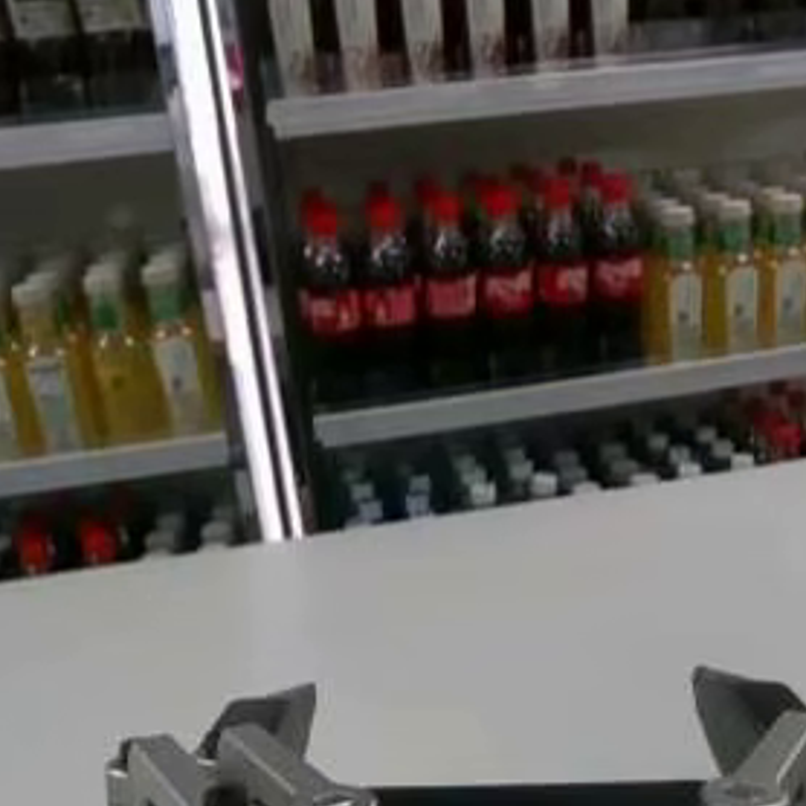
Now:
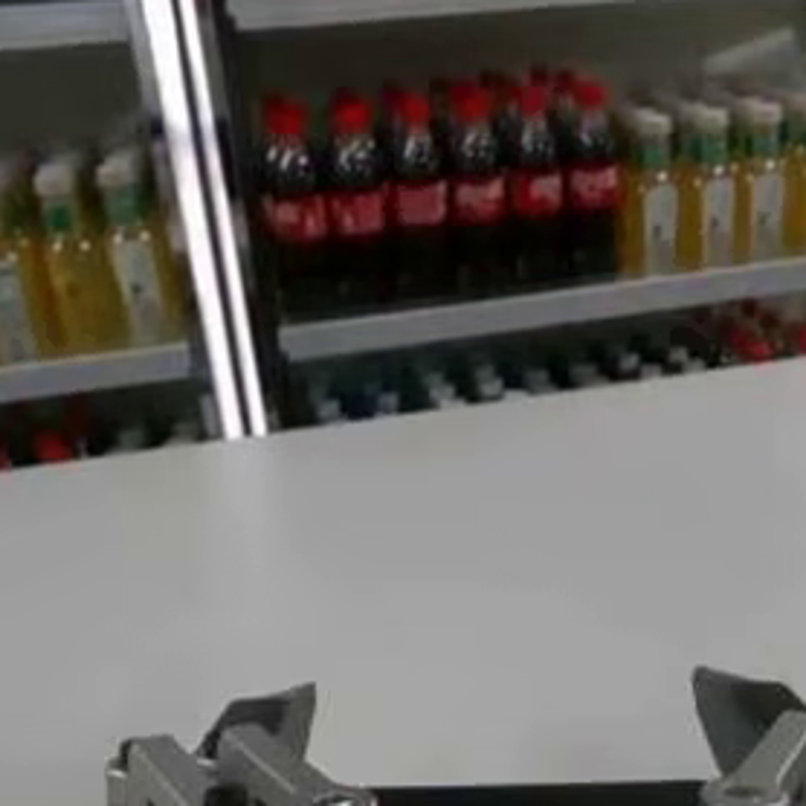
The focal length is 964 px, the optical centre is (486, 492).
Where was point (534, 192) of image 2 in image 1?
[561, 283]
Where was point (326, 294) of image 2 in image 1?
[360, 383]
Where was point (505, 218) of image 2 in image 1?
[533, 309]
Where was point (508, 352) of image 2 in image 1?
[538, 434]
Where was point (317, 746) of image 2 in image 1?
out of view
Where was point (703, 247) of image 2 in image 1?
[728, 333]
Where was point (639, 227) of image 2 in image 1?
[664, 314]
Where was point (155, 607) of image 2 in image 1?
[186, 714]
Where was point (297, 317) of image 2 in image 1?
[331, 405]
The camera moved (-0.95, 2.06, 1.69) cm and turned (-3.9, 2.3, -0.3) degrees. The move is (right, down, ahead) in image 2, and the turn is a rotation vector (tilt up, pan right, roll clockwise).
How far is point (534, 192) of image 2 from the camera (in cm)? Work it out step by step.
Same point in image 1: (561, 283)
Lens distortion: small
Without the rotation = (561, 283) rotated by (3.9, -2.3, 0.3) degrees = (524, 214)
Disparity in y = 214 - 192 = 22 px
Pixels from centre = 214 - 492 = -278 px
Depth = (focal length * move down - pixels from centre * move ahead) / disparity = (964 * 2.06 - (-278) * 1.69) / 22 = (1985.84 - (-469.82)) / 22 = 2455.66 / 22 = 111.6 cm
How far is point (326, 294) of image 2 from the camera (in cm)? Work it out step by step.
Same point in image 1: (360, 383)
Lens distortion: small
Without the rotation = (360, 383) rotated by (3.9, -2.3, 0.3) degrees = (320, 314)
Disparity in y = 314 - 294 = 20 px
Pixels from centre = 314 - 492 = -178 px
Depth = (focal length * move down - pixels from centre * move ahead) / disparity = (964 * 2.06 - (-178) * 1.69) / 20 = (1985.84 - (-300.82)) / 20 = 2286.66 / 20 = 114.3 cm
